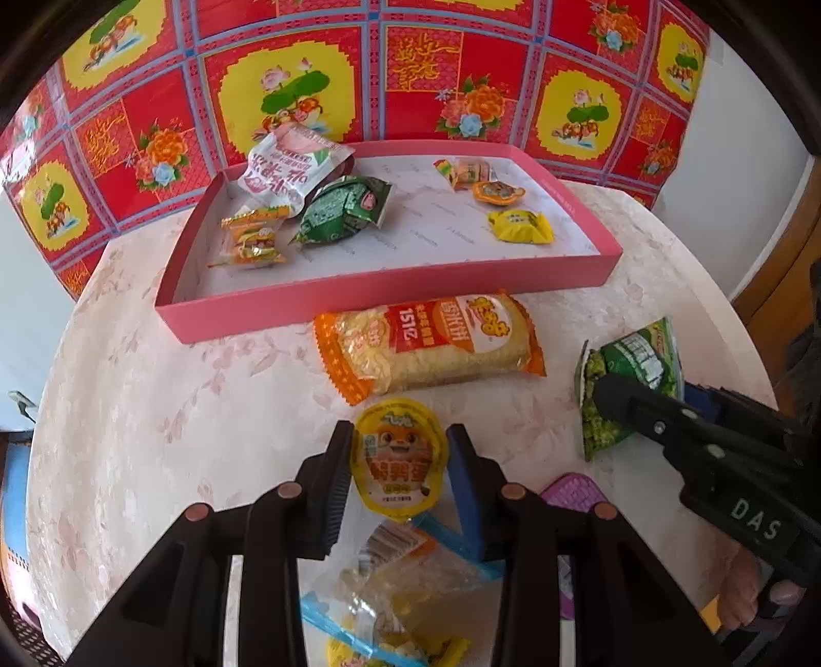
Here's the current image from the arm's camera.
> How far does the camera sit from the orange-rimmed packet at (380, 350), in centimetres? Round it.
13 cm
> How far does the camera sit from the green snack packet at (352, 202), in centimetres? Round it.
17 cm
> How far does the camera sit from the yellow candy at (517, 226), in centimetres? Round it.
19 cm
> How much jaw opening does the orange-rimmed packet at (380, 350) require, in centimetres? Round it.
4 cm
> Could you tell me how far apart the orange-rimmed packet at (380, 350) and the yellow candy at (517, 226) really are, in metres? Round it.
0.14 m
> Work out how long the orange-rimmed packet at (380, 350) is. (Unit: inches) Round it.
4 in
